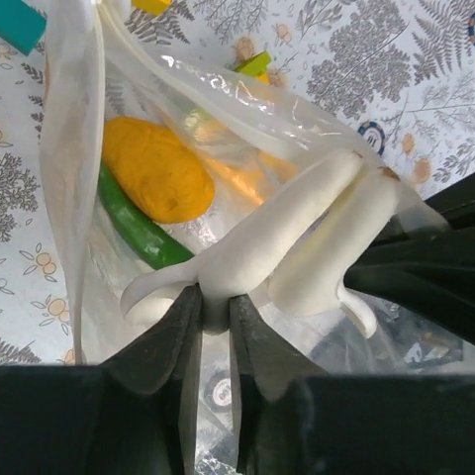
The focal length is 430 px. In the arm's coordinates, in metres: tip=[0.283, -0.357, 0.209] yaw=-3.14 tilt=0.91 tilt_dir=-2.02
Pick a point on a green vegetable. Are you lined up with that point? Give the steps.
Green vegetable: at (137, 228)
Spot straight below the gripper: (92, 247)
Offset right in the picture: about 0.022 m
Offset up in the picture: about 0.016 m
Picture right, in the arm's axes = (cos(yaw), sin(yaw)) = (cos(-3.14), sin(-3.14)) = (-1.000, -0.002)
Picture up, in the arm's axes = (-sin(yaw), cos(yaw)) = (0.002, -1.000)
Move = offset right * picture right + offset up * picture up = 0.022 * (-1.000, -0.002) + 0.016 * (0.002, -1.000) = (-0.022, -0.016) m
New position = tip + move = (0.283, -0.357) + (-0.022, -0.016) = (0.261, -0.373) m
Length of the move = sqrt((-0.022)^2 + (-0.016)^2) = 0.027 m
Lined up (within 0.02 m)? 0.027 >= 0.02, so no
